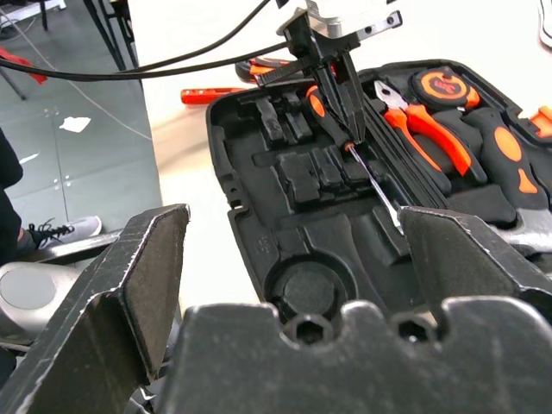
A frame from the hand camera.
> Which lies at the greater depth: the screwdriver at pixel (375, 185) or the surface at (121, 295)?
the screwdriver at pixel (375, 185)
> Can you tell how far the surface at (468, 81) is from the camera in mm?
349 millimeters
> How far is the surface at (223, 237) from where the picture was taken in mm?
261 millimeters
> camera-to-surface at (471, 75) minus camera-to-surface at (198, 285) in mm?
111 millimeters
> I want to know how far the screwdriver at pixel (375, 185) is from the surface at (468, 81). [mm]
180 millimeters
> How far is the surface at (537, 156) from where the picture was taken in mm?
286 millimeters
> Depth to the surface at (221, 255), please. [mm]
252 millimeters
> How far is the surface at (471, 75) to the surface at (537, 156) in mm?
113 millimeters
